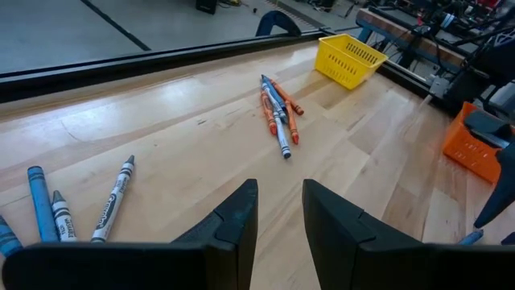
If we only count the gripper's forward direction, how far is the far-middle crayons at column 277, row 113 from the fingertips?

24.4cm.

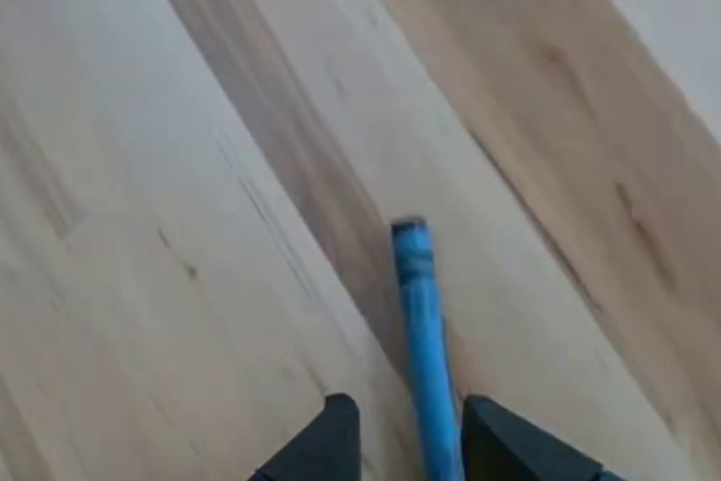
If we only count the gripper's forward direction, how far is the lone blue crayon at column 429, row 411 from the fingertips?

1.8cm.

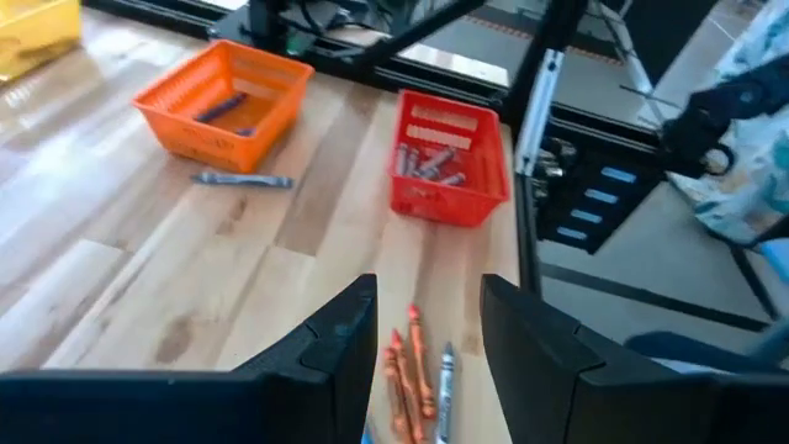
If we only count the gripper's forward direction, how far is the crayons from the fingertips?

14.0cm.

